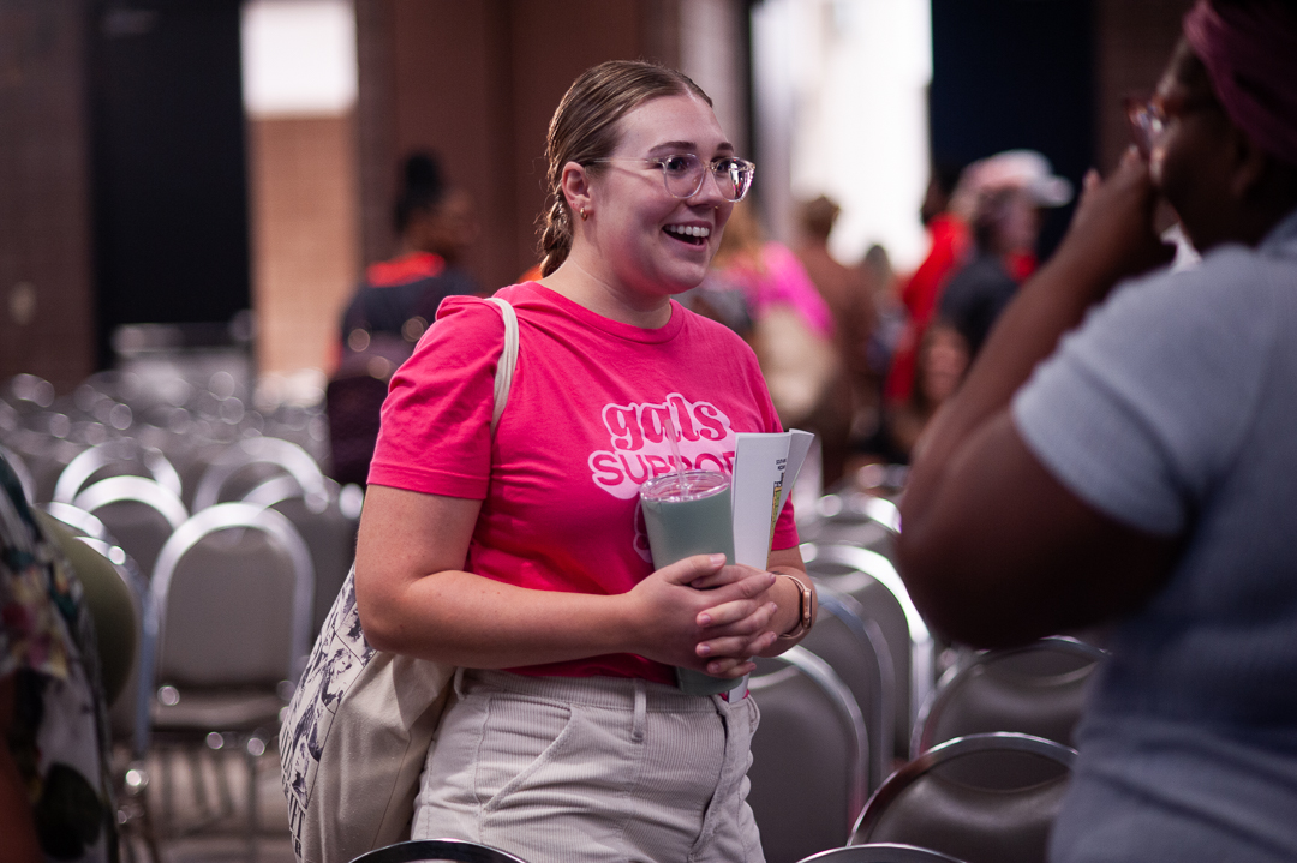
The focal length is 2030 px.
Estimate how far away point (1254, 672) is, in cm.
138.6
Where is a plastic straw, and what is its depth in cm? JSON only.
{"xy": [676, 454], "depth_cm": 194.0}
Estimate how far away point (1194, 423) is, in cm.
135.5
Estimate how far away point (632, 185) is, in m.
1.979
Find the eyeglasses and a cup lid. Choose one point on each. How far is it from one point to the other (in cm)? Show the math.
Eyeglasses: pixel (695, 173), depth ≈ 199.1 cm
Cup lid: pixel (685, 486), depth ≈ 186.7 cm
Gap across the image ≈ 30.5 cm
Depth gap = 199.1 − 186.7 = 12.4 cm
Straight-line distance = √(gap across the image² + depth gap²) = √(30.5² + 12.4²) = 32.9 cm
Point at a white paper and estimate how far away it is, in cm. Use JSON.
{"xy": [763, 487], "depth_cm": 191.9}
